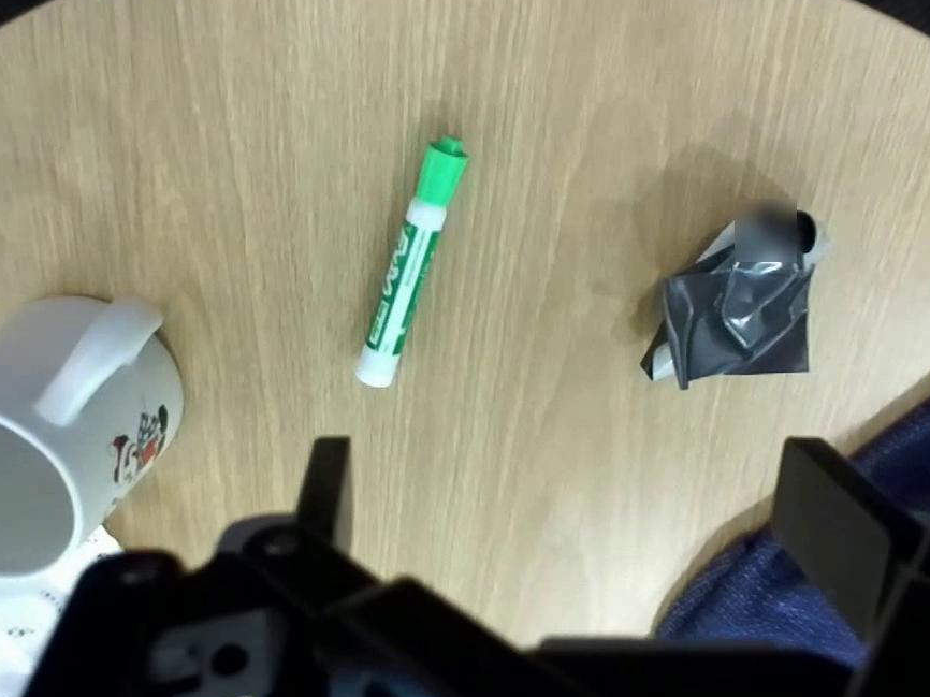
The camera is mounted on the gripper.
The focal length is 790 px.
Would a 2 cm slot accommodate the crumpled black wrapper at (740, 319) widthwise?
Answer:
no
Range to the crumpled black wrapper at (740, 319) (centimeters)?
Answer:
About 32.7 cm.
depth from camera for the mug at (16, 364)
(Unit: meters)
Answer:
0.315 m or so.
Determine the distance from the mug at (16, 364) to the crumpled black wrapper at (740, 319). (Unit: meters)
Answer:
About 0.294 m, straight-line.
